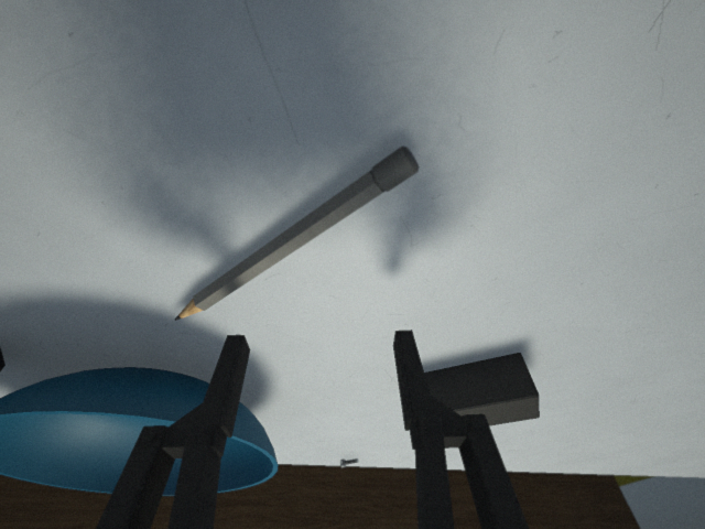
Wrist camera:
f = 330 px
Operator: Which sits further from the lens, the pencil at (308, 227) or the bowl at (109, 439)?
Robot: the bowl
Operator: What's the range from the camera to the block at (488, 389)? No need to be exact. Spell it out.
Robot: twenty centimetres
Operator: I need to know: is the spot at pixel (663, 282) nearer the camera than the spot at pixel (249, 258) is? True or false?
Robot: false
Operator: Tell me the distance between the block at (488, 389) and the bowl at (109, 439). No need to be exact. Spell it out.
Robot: twenty-seven centimetres
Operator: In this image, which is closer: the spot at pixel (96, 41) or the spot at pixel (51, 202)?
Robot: the spot at pixel (96, 41)
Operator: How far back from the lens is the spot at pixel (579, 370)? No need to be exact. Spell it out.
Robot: twenty-two centimetres
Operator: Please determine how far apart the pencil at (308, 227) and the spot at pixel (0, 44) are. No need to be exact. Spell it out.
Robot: nine centimetres
